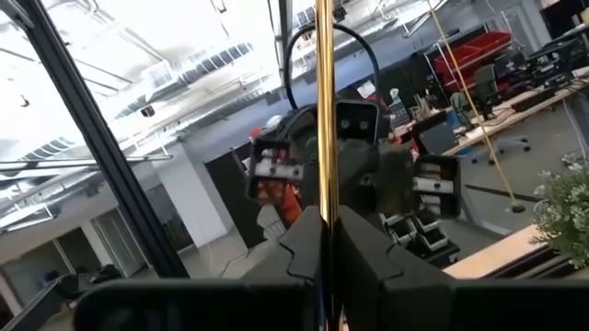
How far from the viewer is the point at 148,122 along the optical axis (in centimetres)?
420.9

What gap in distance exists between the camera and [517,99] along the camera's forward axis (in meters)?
2.221

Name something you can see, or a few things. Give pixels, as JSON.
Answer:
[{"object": "stem", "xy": [324, 101]}]

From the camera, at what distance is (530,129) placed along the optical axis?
3.937 meters

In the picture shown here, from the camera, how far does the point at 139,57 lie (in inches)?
133.20

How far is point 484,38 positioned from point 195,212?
524.3cm

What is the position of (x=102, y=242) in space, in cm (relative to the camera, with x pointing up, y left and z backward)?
(-114.9, 297.3, -453.8)

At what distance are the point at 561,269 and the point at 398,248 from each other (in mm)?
674

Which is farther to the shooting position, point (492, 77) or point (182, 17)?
point (492, 77)

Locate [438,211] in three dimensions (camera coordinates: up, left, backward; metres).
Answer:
(-0.039, -0.124, -0.259)

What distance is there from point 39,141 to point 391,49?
4873 mm

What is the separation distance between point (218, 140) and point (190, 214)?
1293 millimetres

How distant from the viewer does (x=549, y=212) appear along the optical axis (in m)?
0.447

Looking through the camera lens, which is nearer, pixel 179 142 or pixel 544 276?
pixel 544 276

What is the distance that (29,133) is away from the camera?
3.337 m

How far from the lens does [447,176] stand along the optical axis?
0.857ft

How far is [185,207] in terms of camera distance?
15.869 ft

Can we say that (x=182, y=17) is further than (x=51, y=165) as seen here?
No
